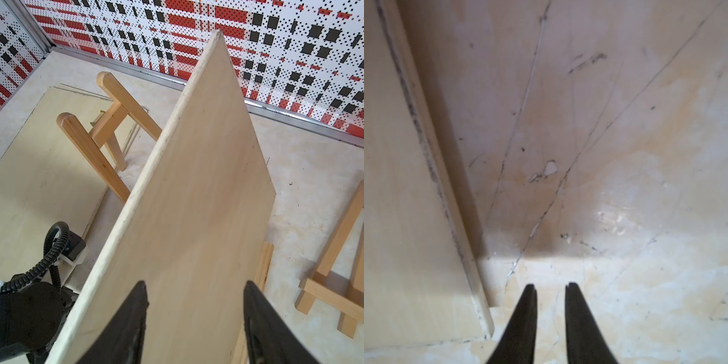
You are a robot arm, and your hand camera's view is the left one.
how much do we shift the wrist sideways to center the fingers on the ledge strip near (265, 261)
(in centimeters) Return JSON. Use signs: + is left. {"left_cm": -12.6}
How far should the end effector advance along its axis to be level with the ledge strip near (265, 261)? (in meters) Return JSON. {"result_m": 0.193}
